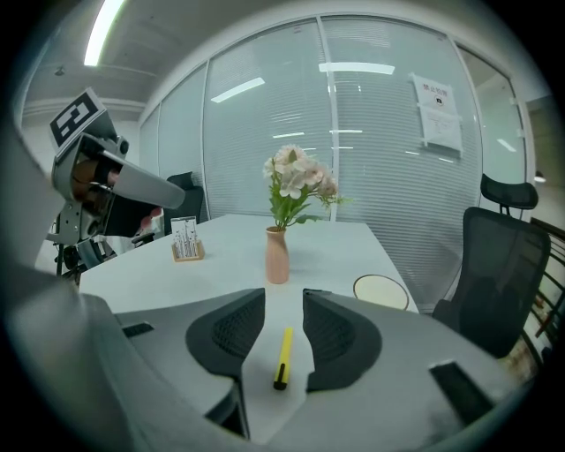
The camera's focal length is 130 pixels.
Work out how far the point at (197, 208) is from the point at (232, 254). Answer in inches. Around 38.2 inches
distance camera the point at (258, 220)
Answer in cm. Around 84.8 centimeters
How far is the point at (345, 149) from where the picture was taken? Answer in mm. Around 654 millimeters
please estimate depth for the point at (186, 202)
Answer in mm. Around 1122 millimeters
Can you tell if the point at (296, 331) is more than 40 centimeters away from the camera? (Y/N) N
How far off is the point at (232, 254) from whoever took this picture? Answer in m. Around 0.437 meters
